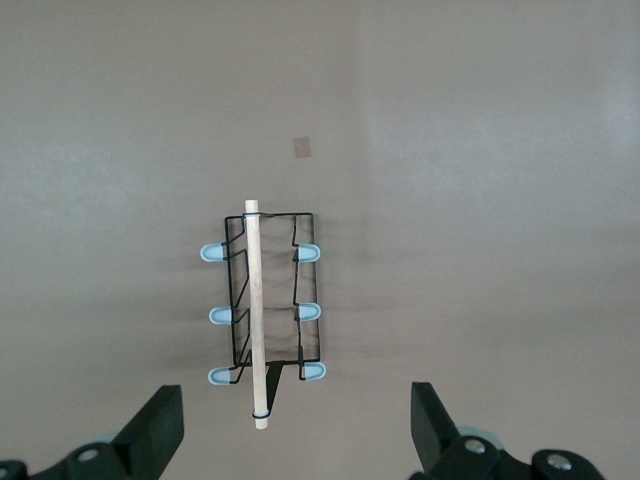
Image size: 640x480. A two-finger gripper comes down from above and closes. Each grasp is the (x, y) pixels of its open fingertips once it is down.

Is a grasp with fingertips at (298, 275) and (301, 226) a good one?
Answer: Yes

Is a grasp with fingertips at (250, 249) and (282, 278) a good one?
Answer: No

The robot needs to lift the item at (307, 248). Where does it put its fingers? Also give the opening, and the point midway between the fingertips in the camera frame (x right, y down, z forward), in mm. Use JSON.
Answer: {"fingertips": [[305, 234], [306, 267]], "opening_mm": 41, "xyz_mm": [-21, 8, 473]}

